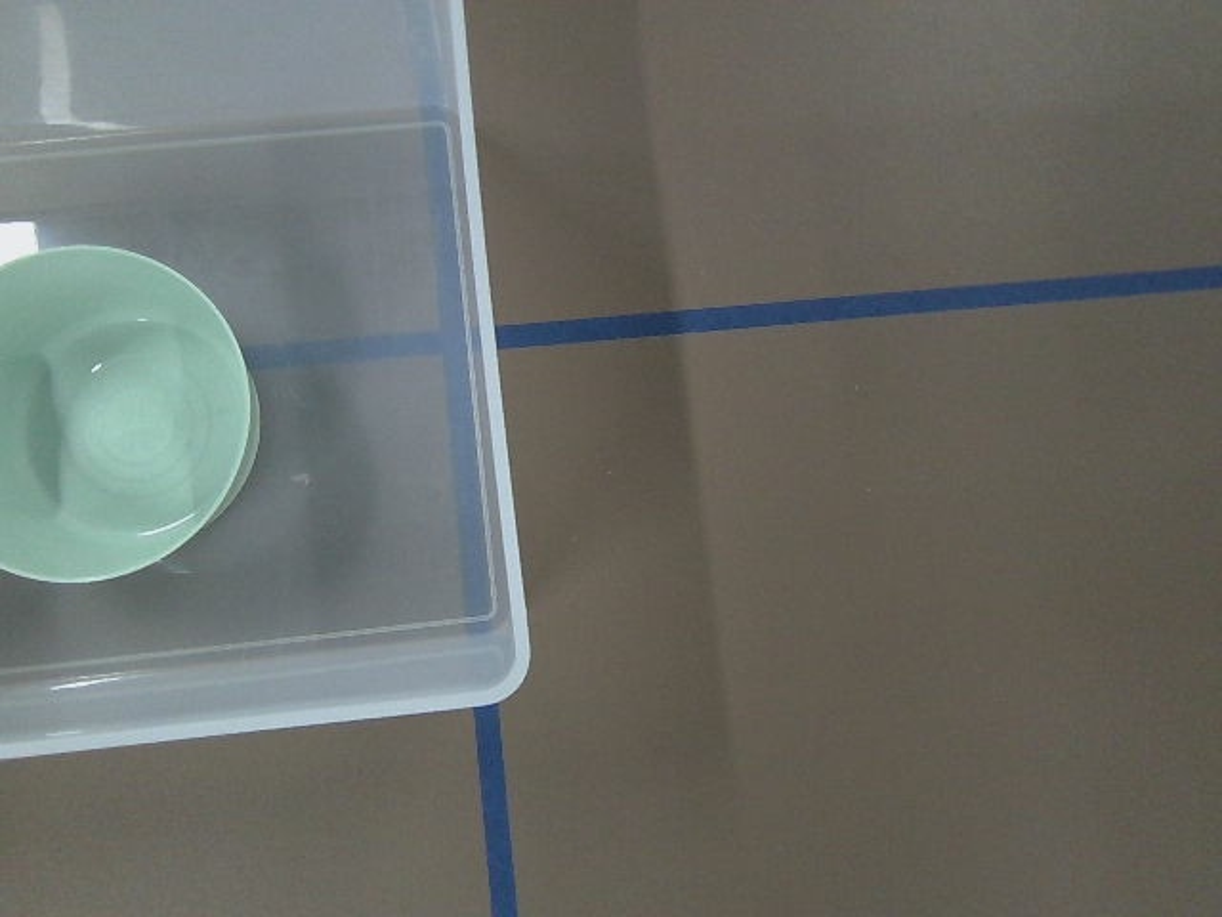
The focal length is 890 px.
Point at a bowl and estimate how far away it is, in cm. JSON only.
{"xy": [115, 440], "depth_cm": 35.9}
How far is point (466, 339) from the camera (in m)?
0.37
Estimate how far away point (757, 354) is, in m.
0.38
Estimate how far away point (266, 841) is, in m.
0.35
